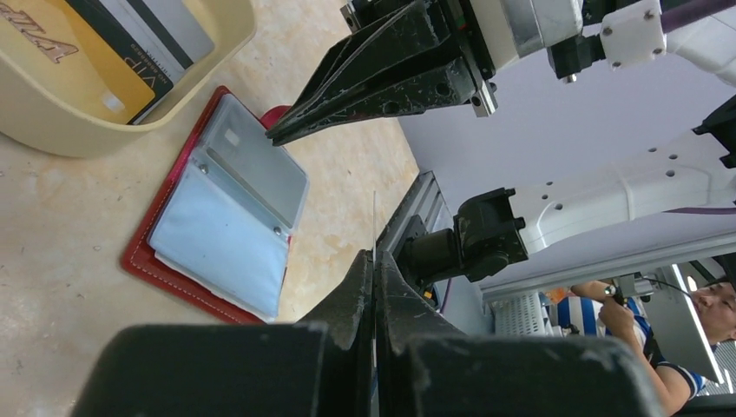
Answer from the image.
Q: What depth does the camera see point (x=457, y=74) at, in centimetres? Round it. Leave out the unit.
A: 19
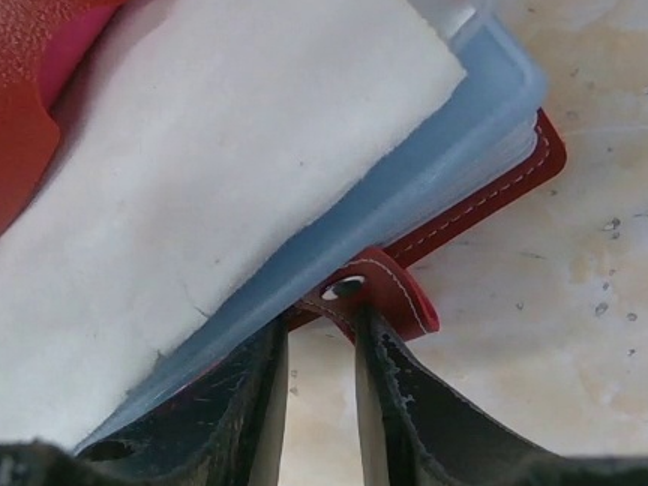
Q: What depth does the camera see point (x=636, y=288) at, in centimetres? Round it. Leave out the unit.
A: 14
